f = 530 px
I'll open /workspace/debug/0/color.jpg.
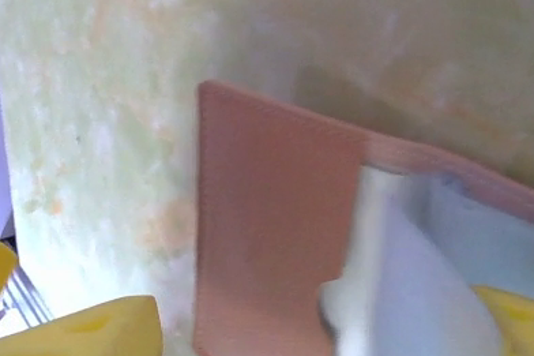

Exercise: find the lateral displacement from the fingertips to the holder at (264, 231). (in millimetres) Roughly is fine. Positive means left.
11
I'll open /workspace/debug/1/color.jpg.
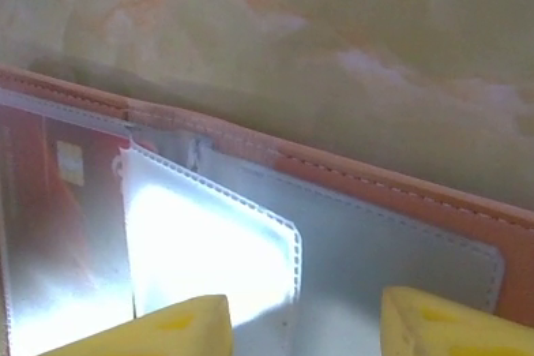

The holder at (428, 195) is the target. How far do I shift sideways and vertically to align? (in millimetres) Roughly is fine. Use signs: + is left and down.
-22, -19
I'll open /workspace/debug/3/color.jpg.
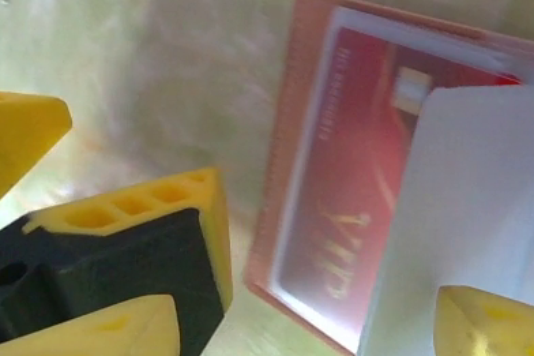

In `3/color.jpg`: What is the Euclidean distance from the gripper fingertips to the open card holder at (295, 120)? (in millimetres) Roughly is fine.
87
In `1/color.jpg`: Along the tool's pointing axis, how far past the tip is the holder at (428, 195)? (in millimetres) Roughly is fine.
9
